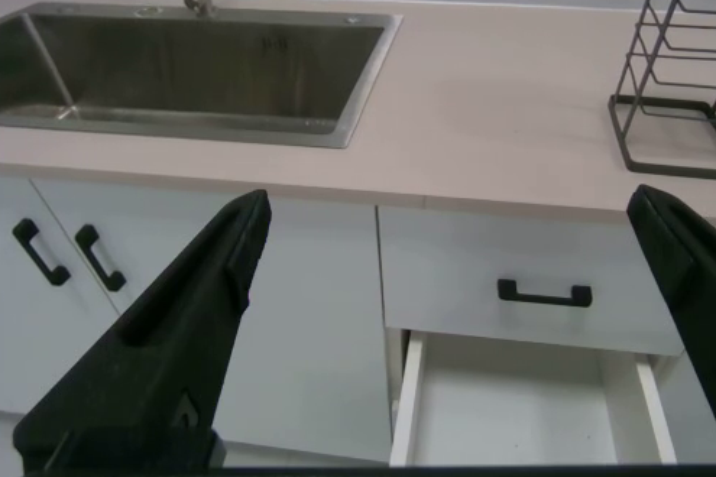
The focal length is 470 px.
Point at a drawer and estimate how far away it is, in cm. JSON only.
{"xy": [509, 402], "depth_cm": 72.0}
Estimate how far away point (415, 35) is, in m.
0.764
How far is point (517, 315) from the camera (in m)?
0.566
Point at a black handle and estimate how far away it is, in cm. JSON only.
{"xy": [88, 236], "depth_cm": 54.5}
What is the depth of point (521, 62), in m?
0.678
